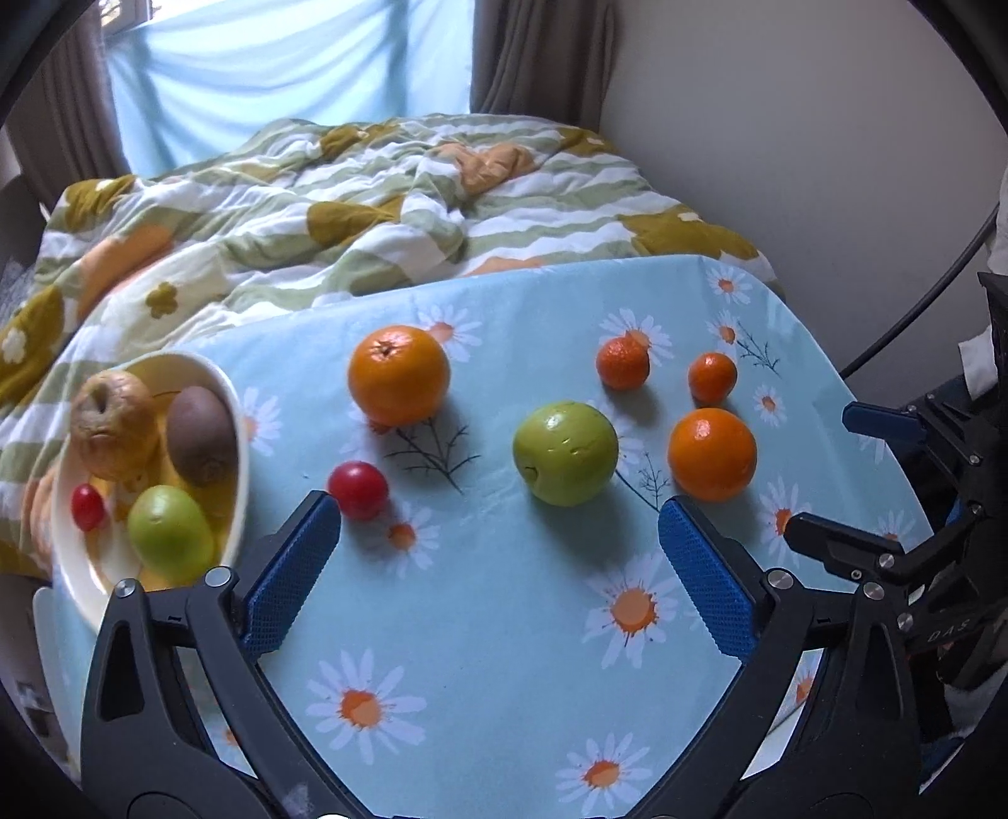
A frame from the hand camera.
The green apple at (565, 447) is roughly 52 millimeters across.
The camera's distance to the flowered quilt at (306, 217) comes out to 556 millimeters.
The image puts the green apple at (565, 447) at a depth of 176 millimeters.
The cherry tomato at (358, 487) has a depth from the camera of 181 millimeters.
